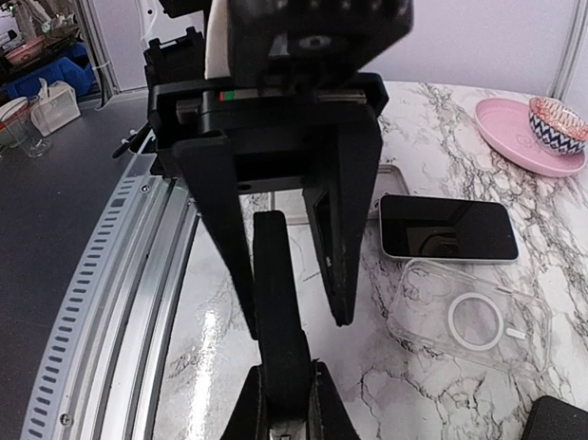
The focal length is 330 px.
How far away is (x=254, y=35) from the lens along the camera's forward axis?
0.062 metres

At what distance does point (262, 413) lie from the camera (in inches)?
2.63

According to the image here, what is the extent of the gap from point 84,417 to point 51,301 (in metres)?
0.134

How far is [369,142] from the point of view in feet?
0.381

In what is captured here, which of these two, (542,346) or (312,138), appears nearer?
(312,138)

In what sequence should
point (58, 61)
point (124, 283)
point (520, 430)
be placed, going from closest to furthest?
point (520, 430) < point (124, 283) < point (58, 61)

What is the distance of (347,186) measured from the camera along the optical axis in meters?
0.117

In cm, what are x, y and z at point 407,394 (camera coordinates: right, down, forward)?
(8.4, 12.8, 20.7)

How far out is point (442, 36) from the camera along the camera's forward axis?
53.5 centimetres

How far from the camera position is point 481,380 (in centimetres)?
20.6

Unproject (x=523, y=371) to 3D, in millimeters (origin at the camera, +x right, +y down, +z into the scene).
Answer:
(190, 124, 204)

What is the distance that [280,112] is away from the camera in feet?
0.379

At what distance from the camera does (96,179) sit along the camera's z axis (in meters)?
0.397

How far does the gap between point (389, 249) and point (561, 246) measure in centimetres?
21.8

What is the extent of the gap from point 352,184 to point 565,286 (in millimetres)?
299

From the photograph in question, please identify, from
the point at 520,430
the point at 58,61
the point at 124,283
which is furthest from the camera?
the point at 58,61

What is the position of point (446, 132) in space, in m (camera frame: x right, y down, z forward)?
(0.225, -0.128, 0.434)

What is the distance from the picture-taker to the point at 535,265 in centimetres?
27.2

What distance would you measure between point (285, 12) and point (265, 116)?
63mm

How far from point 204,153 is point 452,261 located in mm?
252

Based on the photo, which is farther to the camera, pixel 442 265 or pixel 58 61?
pixel 58 61
